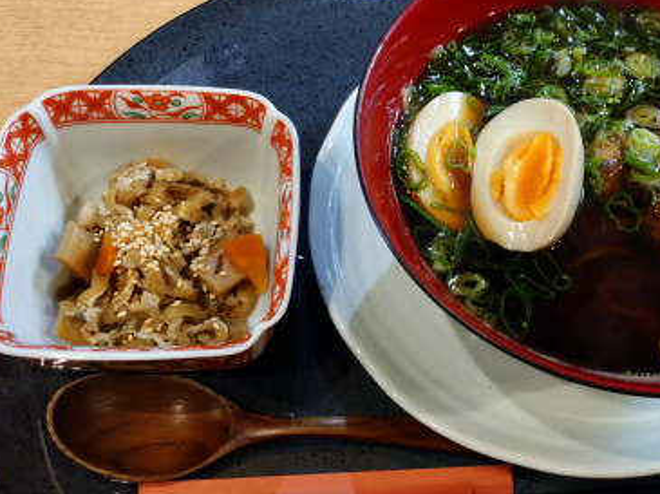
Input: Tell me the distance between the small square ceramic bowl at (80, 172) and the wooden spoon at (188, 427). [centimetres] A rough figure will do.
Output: ~13 centimeters
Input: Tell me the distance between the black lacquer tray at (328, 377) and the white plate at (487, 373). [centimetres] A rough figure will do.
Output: ~7 centimeters
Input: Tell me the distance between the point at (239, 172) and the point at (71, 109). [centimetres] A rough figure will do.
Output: ~8 centimeters
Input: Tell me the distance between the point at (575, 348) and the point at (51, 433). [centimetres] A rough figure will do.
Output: ~21 centimeters
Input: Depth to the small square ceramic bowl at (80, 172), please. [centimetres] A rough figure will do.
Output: Maybe 41 centimeters.
